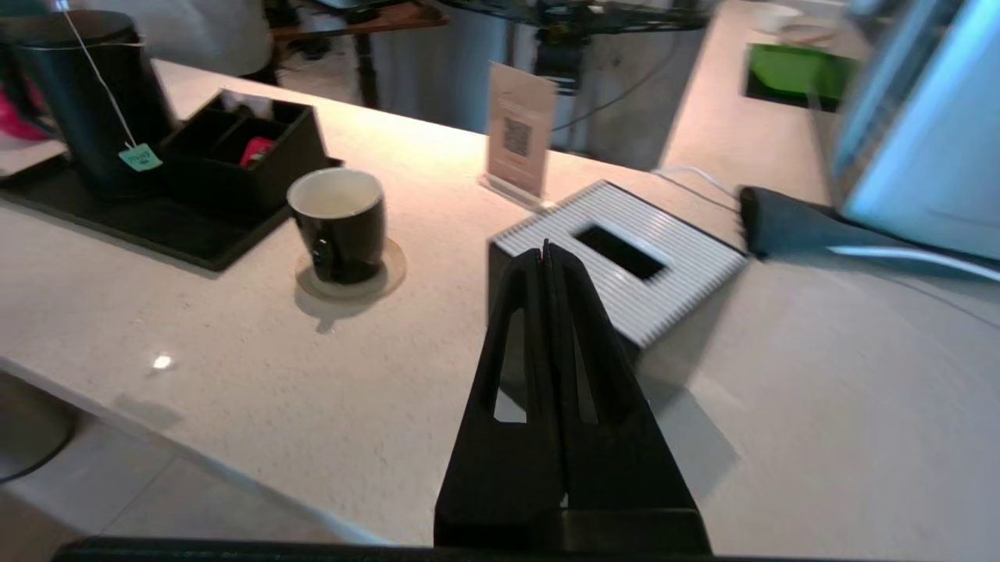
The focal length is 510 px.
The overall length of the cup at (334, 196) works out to 4.7in.
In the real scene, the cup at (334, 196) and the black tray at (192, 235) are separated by 7.4in, point to point.
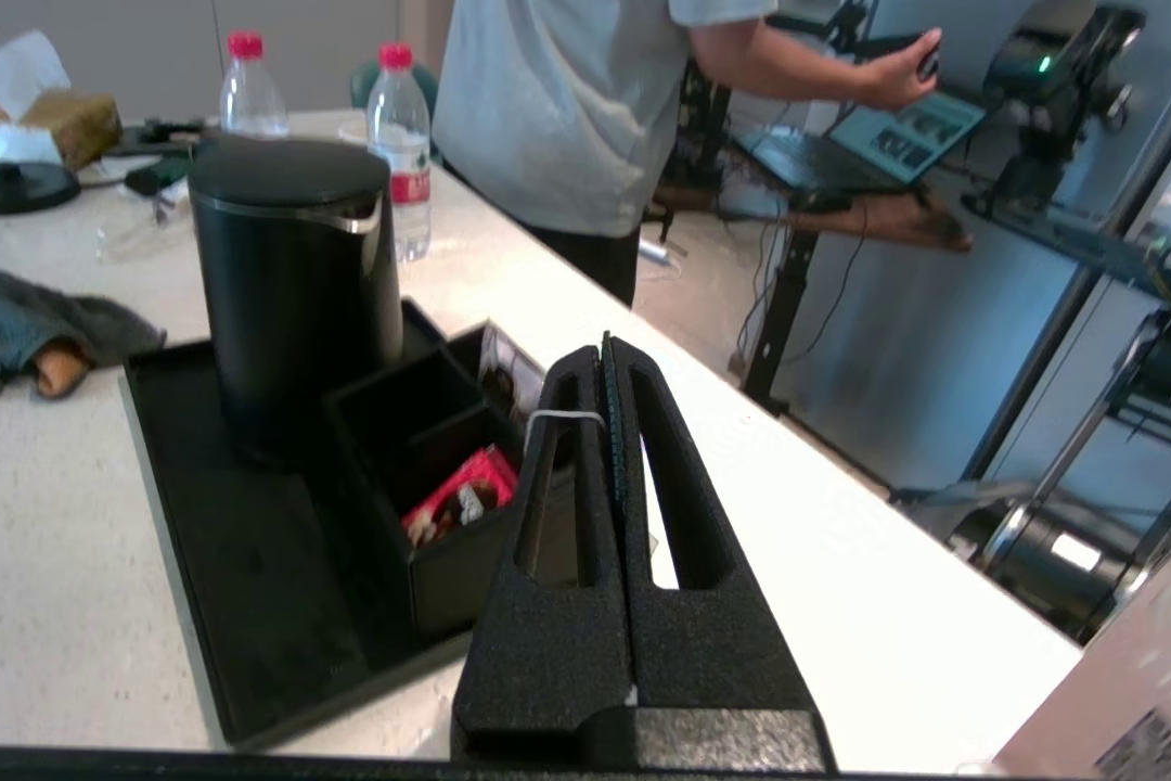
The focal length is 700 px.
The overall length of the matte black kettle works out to 7.9in.
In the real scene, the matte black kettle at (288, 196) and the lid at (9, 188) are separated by 25.1in, point to point.
